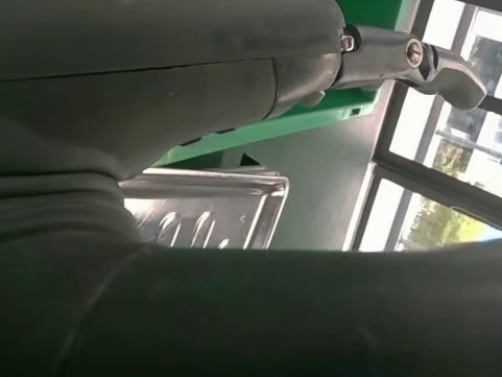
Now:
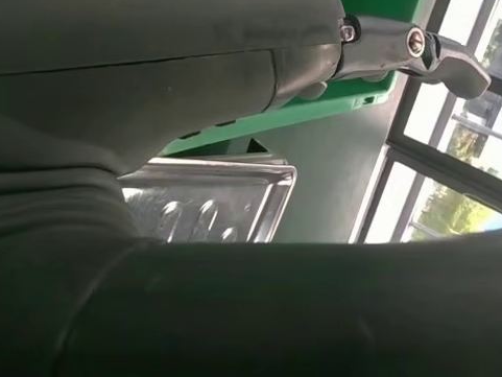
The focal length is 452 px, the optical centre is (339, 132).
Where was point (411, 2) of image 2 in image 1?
[391, 20]
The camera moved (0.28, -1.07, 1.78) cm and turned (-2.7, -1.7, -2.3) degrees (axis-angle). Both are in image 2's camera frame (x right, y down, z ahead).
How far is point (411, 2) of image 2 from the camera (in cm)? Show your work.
In image 1: (391, 20)
Lens distortion: small
Corrected for the turn = (391, 20) rotated by (2.7, 1.7, 2.3) degrees = (410, -1)
Parallax in y = -1 - 2 = -3 px, too small to triangulate
Estimated depth ≈ 44.8 cm
